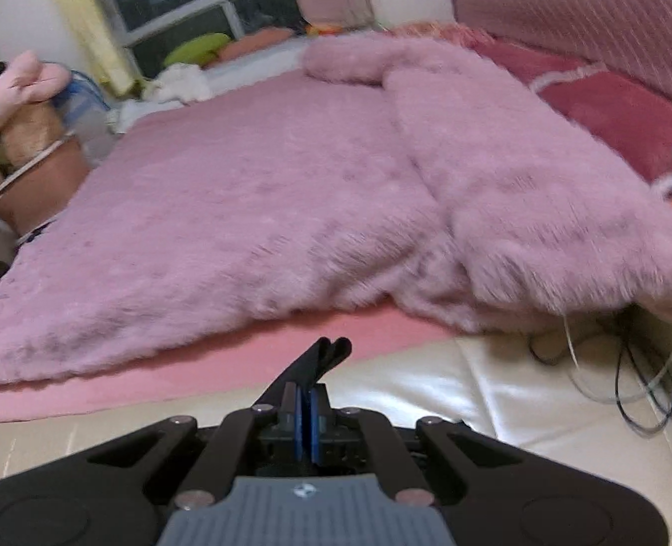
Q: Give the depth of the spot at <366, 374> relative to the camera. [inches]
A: About 16.9 inches
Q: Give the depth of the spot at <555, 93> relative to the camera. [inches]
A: About 30.6 inches
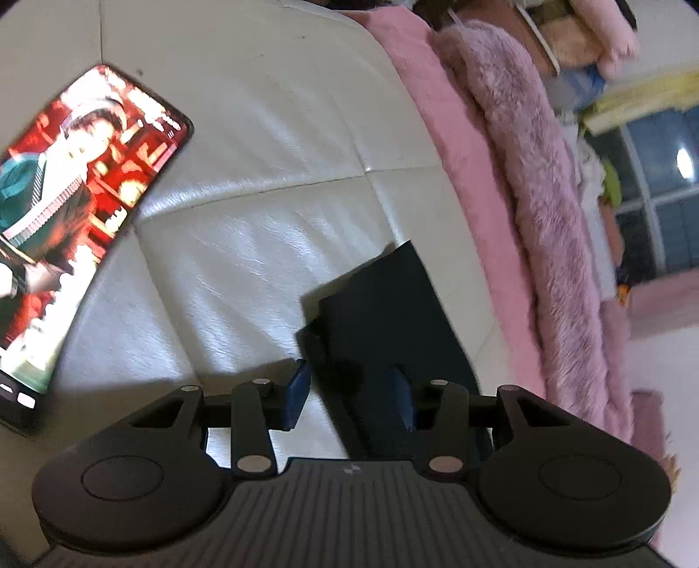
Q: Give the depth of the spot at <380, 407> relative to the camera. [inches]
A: About 7.0 inches
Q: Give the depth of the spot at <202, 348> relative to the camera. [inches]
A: About 5.1 inches
